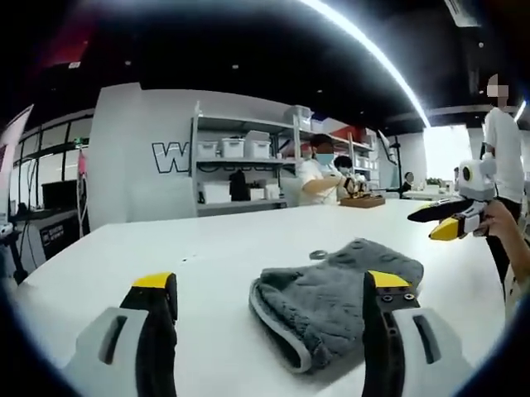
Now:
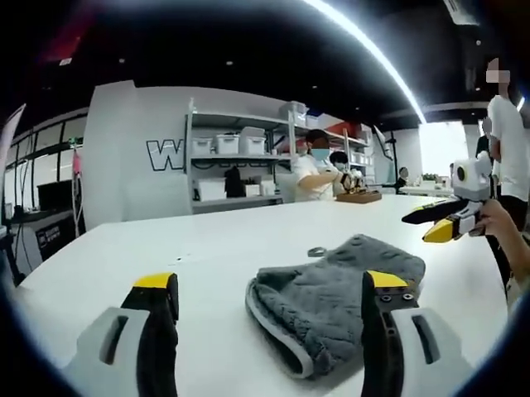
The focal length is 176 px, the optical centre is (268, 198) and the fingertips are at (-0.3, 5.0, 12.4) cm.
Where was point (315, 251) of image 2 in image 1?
[316, 253]
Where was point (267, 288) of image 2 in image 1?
[270, 288]
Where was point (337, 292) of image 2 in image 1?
[335, 292]
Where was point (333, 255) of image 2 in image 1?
[333, 258]
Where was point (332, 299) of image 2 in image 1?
[329, 299]
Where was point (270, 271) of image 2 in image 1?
[273, 272]
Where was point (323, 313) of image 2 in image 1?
[322, 310]
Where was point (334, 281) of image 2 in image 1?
[333, 282]
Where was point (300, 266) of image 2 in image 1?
[301, 268]
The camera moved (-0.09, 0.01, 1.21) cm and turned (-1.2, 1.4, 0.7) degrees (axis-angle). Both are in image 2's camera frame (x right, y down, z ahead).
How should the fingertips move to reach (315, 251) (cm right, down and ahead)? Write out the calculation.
In image 1: (316, 253)
Lens distortion: small
With the camera's turn undone = (316, 253) rotated by (1.2, -1.4, -0.7) degrees = (312, 248)
Shift in x = 312 − 315 = -3 px, too small to triangulate
Depth by eye ≈ 28.7 cm
Right of the camera ≈ 8.1 cm
Down from the camera ≈ 9.1 cm
From the fingertips = (right, down, depth) − fingertips = (8.1, 9.1, 28.7) − (-0.3, 5.0, 12.4) = (8.4, 4.1, 16.3) cm
Between the fingers? no
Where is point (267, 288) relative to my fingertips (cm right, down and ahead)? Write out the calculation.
In image 1: (270, 288)
Lens distortion: small
With the camera's turn undone = (270, 288) rotated by (1.2, -1.4, -0.7) degrees = (267, 283)
Shift in y = 283 − 288 = -5 px, too small to triangulate
Depth by eye ≈ 19.1 cm
Right of the camera ≈ -0.1 cm
Down from the camera ≈ 10.8 cm
From the fingertips = (right, down, depth) − fingertips = (-0.1, 10.8, 19.1) − (-0.3, 5.0, 12.4) = (0.2, 5.8, 6.7) cm
Between the fingers? no
